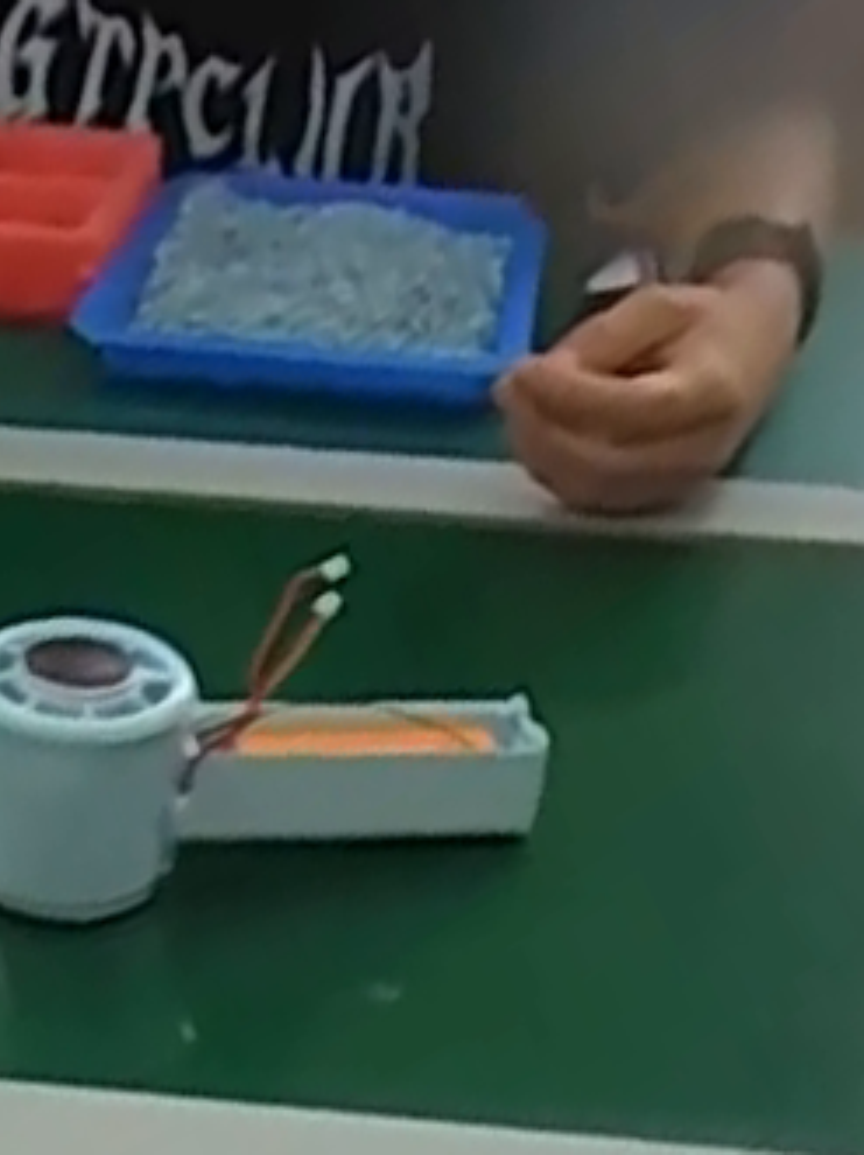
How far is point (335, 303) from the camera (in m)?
0.912
